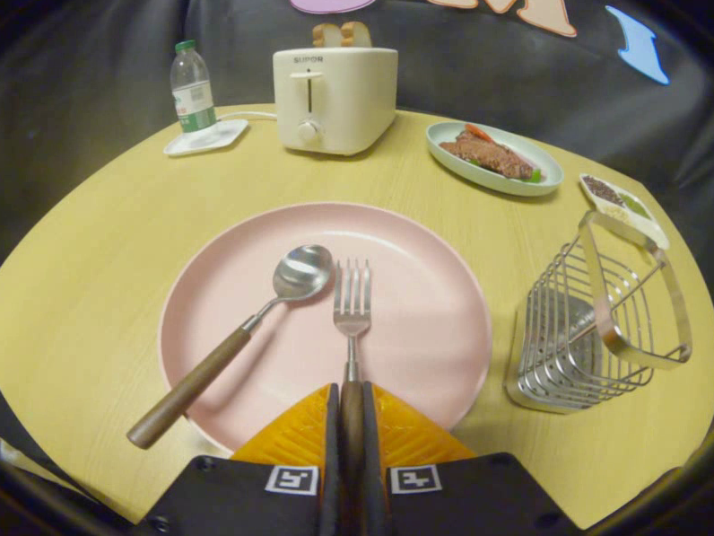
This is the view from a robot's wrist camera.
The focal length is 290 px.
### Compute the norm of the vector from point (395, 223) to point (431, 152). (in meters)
Roughly 0.188 m.

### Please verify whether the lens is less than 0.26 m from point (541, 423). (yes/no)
Yes.

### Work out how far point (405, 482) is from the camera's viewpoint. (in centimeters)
Roughly 5.7 cm.

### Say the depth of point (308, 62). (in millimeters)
Roughly 245 mm.

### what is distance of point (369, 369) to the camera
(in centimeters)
Roughly 16.9 cm.

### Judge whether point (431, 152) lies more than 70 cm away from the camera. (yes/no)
No.

